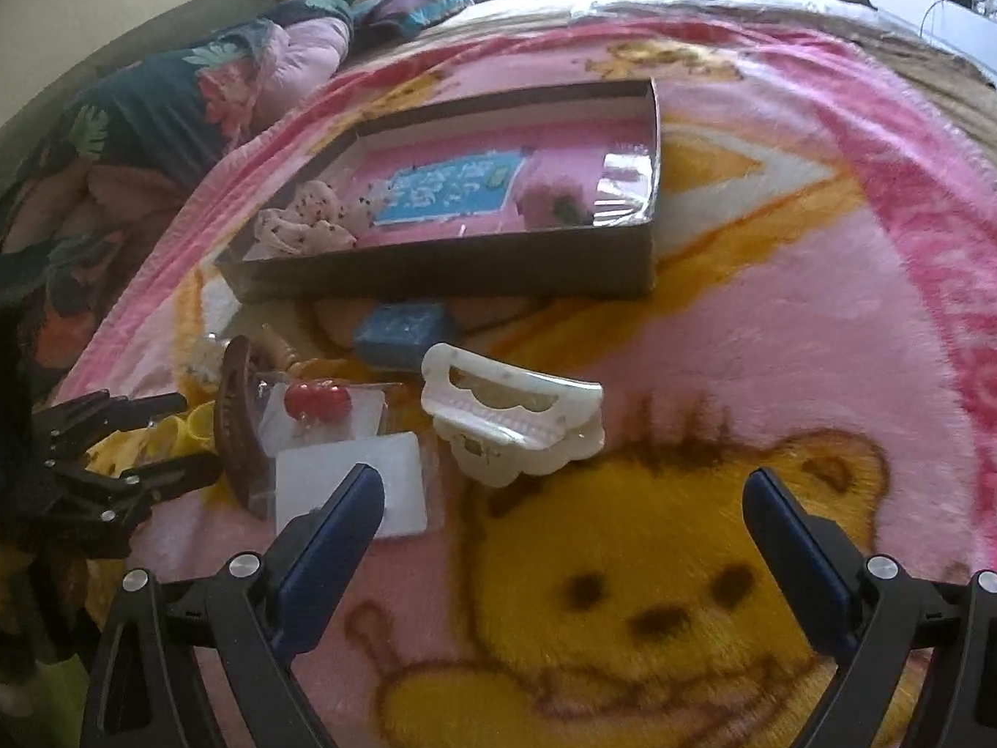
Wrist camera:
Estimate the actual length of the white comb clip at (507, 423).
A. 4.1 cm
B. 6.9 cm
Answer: B.
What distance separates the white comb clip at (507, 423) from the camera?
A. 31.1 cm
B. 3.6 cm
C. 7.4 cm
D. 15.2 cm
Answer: D.
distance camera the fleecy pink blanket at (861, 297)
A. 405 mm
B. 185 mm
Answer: B.
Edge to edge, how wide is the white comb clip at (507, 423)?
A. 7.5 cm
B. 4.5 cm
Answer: B.
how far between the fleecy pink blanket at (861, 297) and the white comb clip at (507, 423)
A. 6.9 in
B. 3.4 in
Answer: A.
